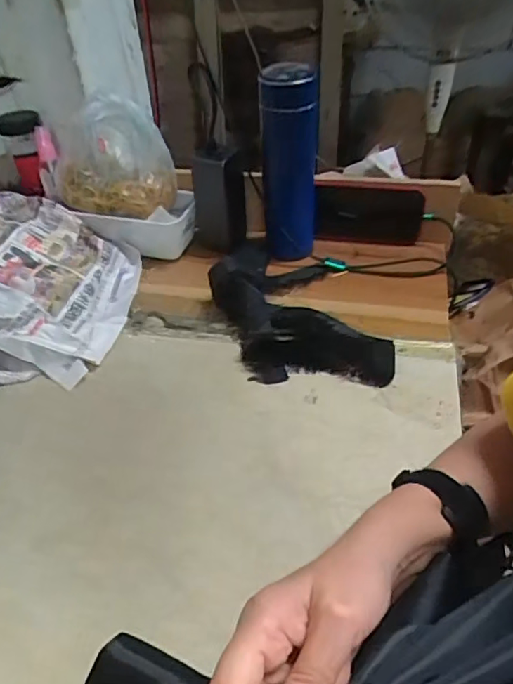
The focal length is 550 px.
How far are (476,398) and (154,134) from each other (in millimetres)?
488

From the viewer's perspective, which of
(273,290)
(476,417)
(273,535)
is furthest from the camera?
(273,290)

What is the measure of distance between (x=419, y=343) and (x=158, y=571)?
349 millimetres

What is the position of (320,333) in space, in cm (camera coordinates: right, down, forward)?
(6.9, -0.9, 58.8)

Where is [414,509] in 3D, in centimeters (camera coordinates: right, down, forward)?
(9.8, 10.3, 33.6)

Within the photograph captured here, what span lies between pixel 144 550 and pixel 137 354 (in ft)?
0.76

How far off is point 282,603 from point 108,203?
1.815 ft

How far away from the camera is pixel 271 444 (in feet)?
1.67

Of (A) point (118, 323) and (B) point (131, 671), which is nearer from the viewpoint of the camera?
(B) point (131, 671)

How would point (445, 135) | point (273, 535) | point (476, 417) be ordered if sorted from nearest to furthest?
point (273, 535), point (476, 417), point (445, 135)

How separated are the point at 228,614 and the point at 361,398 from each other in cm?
23.7

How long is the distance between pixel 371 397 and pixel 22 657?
0.36 metres

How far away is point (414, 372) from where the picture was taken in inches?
21.94

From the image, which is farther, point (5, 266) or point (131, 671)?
point (5, 266)

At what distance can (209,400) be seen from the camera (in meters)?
0.56

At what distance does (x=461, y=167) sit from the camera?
74.73 inches

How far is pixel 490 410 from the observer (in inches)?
23.30

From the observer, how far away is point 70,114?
0.70 meters

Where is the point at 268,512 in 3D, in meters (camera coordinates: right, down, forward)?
(0.010, 0.144, 0.460)

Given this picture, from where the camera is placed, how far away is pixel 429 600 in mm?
306

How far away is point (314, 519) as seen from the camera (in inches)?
17.91

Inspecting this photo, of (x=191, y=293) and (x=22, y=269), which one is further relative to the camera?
(x=191, y=293)

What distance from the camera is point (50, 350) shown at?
587mm
